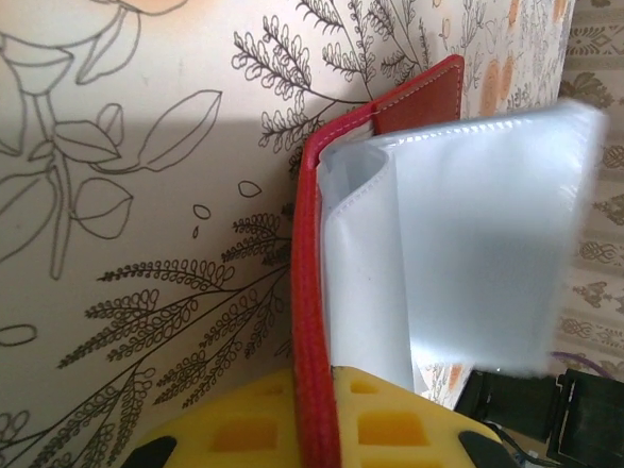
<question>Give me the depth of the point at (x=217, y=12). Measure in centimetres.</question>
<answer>7.1 centimetres</answer>
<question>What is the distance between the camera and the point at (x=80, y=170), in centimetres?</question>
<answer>5.8 centimetres</answer>
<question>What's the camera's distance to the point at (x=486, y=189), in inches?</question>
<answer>4.2 inches</answer>
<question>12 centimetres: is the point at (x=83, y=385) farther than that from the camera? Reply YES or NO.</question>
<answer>NO</answer>
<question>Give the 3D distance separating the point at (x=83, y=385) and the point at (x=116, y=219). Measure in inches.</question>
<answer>1.1 inches</answer>
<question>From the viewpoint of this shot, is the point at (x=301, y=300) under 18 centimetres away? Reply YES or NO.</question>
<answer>YES</answer>
